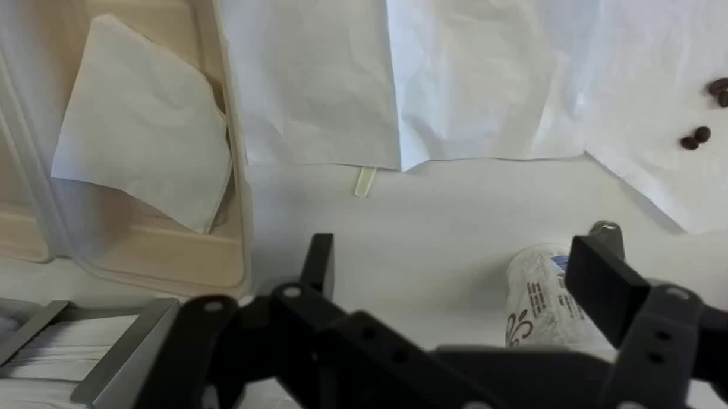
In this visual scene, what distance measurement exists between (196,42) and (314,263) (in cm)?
21.5

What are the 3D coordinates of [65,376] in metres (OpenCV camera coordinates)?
(-0.235, 0.136, 0.345)

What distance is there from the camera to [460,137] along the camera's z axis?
0.926 feet

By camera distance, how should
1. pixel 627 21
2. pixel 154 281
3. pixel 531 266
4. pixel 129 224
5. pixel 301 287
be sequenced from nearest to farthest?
pixel 301 287, pixel 627 21, pixel 531 266, pixel 154 281, pixel 129 224

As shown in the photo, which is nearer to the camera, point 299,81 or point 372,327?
point 372,327

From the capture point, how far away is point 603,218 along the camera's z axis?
0.980ft

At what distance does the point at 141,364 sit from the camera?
1.163 ft

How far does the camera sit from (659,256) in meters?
0.30

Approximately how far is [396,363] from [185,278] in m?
0.29

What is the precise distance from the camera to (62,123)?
0.31 metres

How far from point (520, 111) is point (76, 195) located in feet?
1.05

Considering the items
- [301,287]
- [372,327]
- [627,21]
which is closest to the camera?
[372,327]

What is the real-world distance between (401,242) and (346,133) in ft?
0.32

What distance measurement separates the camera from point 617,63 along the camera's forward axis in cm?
25.1

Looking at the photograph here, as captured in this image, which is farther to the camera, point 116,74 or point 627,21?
point 116,74

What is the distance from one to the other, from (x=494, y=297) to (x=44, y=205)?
0.34m

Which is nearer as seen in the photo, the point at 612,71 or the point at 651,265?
the point at 612,71

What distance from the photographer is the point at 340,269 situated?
1.172 ft

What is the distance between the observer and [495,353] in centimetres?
9.5

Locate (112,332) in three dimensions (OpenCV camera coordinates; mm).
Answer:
(-223, 113, 388)

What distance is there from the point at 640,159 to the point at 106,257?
392 mm

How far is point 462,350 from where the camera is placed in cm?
9.7

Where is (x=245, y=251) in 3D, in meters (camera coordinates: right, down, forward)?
(-0.082, 0.032, 0.302)
